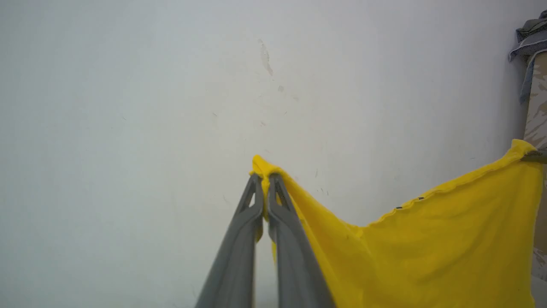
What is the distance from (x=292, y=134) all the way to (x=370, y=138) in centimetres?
22.5

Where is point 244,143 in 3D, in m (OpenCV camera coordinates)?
(-0.066, -0.010, 0.521)

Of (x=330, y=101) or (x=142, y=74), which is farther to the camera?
(x=330, y=101)

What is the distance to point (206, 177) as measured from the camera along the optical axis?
0.510 meters

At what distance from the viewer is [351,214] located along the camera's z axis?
62.2cm

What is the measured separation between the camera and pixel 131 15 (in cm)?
42.9

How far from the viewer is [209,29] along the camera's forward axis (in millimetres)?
466

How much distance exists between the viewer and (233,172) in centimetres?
52.4

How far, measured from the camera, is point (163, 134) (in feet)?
1.558

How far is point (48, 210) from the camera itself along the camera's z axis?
1.446 feet

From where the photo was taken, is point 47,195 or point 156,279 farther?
point 156,279

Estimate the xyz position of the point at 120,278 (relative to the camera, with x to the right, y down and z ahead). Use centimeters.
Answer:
(-37.9, 32.9, 51.2)

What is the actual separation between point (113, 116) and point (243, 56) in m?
0.314

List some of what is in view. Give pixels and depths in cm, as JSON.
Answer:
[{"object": "pale wall", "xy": [171, 107], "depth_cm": 47.1}]

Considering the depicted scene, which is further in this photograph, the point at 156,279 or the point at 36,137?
the point at 156,279

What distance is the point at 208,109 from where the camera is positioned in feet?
1.610

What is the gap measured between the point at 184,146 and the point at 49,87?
29.1cm

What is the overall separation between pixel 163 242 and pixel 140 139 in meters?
0.262
